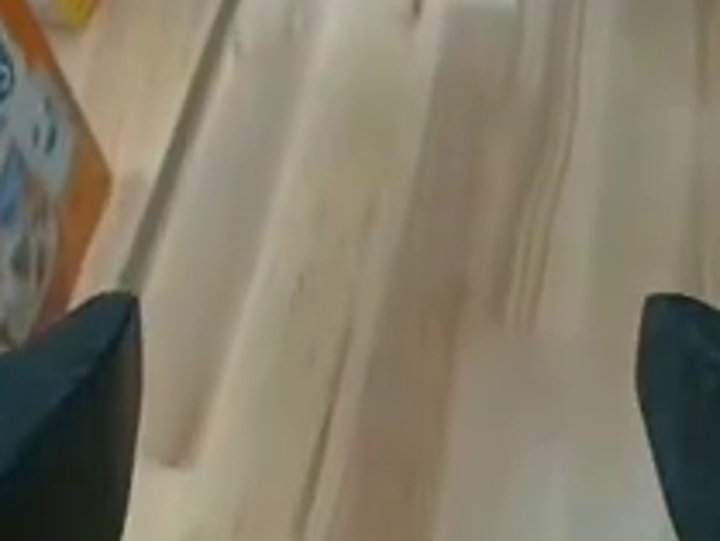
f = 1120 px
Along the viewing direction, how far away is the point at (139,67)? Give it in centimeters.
Approx. 33.7 centimeters
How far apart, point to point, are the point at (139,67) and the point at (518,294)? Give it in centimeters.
Approx. 18.6 centimeters
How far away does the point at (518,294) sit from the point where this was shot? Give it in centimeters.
Approx. 45.0 centimeters
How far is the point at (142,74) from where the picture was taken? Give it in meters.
Approx. 0.336 meters
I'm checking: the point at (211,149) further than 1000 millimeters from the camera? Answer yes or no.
No
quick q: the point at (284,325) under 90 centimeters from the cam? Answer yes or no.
Yes
